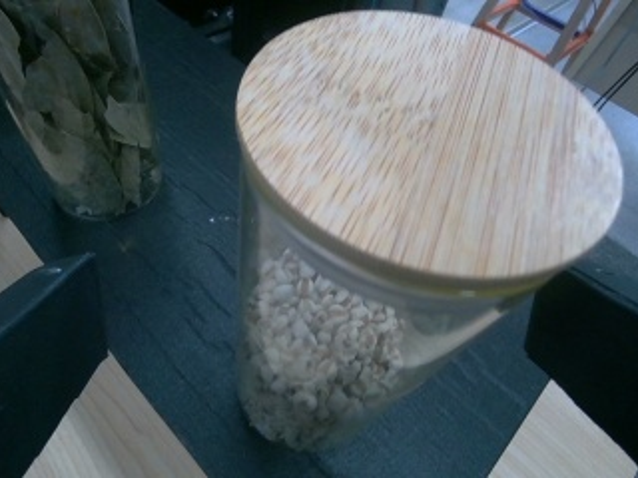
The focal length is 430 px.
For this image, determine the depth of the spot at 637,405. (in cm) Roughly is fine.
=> Roughly 7 cm
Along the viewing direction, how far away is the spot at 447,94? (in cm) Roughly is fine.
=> Roughly 9 cm
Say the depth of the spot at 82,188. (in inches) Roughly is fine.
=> Roughly 9 in
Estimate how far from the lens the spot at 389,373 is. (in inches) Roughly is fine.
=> Roughly 4 in
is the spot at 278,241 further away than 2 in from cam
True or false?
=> True
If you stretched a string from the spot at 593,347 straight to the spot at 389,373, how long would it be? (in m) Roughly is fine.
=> Roughly 0.04 m
